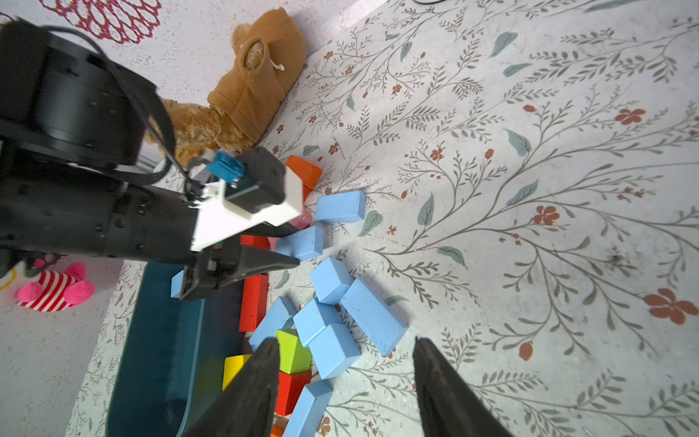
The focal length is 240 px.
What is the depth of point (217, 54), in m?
0.492
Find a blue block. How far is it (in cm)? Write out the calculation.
Location: (336, 352)
Opposite edges: (314, 360), (354, 339)
Apparent size = sqrt((354 - 314)**2 + (360 - 339)**2) = 45 px
True size ~ 3.9 cm
Depth = focal length * true size / apparent size = 240 * 3.9 / 45 = 20.8 cm
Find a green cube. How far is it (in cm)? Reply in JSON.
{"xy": [295, 355], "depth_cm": 23.1}
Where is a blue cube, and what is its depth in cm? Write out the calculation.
Location: (316, 314)
Opposite edges: (304, 307), (321, 330)
Apparent size = sqrt((321 - 304)**2 + (330 - 307)**2) = 29 px
True size ~ 2.7 cm
Depth = focal length * true size / apparent size = 240 * 2.7 / 29 = 22.3 cm
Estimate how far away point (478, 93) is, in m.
0.255
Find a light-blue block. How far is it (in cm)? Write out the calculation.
Location: (377, 319)
Opposite edges: (360, 327), (386, 304)
Apparent size = sqrt((386 - 360)**2 + (327 - 304)**2) = 35 px
True size ~ 3.1 cm
Depth = focal length * true size / apparent size = 240 * 3.1 / 35 = 21.3 cm
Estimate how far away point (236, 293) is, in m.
0.308
